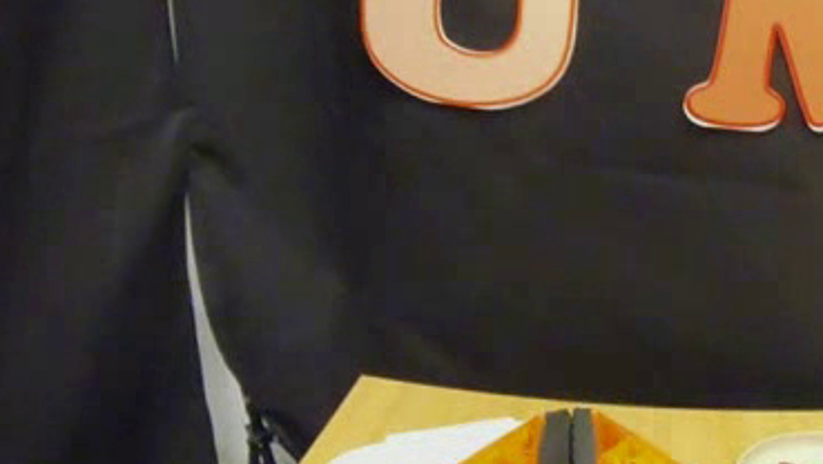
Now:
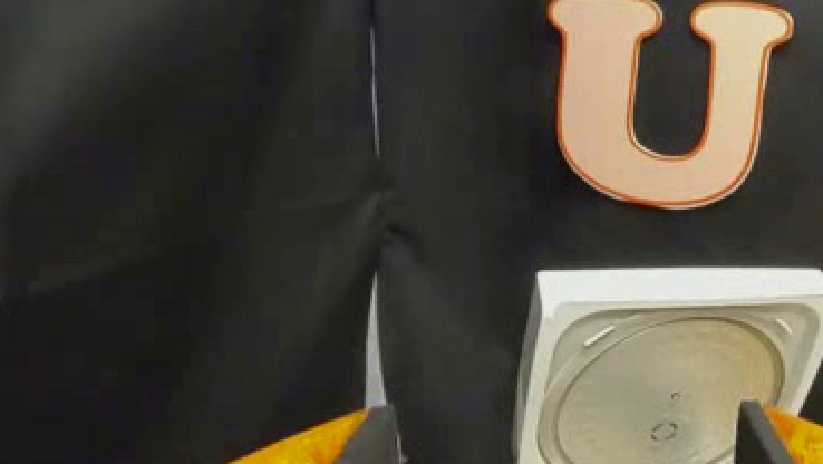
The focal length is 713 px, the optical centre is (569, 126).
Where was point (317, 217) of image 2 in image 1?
[115, 143]
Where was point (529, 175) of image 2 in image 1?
[339, 81]
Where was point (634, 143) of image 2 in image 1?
[443, 39]
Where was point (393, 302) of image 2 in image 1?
[208, 228]
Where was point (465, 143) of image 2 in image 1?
[264, 54]
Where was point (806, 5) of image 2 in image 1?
out of view
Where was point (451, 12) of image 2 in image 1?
out of view
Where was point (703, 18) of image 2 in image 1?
out of view
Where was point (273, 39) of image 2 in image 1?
out of view
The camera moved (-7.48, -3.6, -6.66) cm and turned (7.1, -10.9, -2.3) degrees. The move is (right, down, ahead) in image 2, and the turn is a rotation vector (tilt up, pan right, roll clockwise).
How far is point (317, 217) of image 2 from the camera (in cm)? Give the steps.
Match in image 1: (115, 143)
Lens distortion: too large to triangulate
Depth ≈ 92.4 cm
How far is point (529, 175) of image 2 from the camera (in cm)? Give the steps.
Match in image 1: (339, 81)
Lens distortion: too large to triangulate
Depth ≈ 98.2 cm
